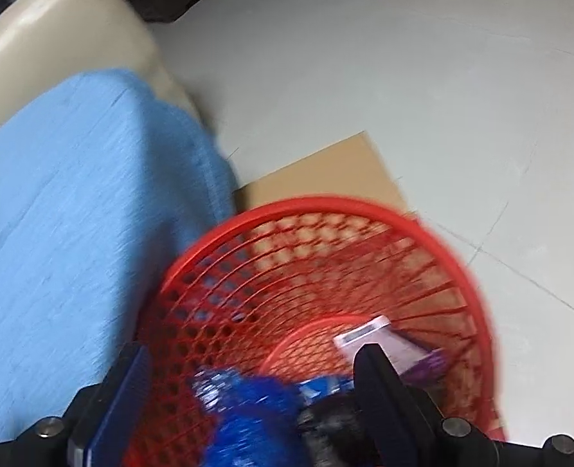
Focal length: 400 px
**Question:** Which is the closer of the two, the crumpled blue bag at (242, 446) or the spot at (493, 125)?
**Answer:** the crumpled blue bag at (242, 446)

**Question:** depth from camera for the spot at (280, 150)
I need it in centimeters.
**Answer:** 119.0 centimeters

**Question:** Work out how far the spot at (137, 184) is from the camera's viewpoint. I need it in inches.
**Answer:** 11.3 inches

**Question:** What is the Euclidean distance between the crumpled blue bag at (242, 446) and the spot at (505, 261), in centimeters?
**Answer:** 72.2 centimeters

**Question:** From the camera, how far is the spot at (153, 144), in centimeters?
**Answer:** 32.9 centimeters

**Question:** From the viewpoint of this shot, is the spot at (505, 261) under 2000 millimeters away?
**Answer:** yes

